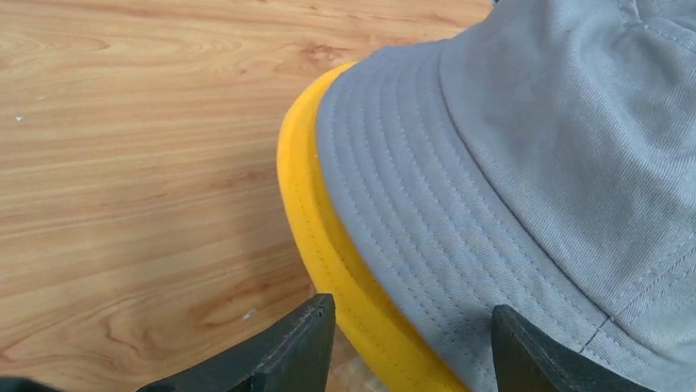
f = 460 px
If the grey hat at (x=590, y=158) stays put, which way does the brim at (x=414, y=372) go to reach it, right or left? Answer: Right
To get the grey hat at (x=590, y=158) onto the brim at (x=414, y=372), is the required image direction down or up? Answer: Down
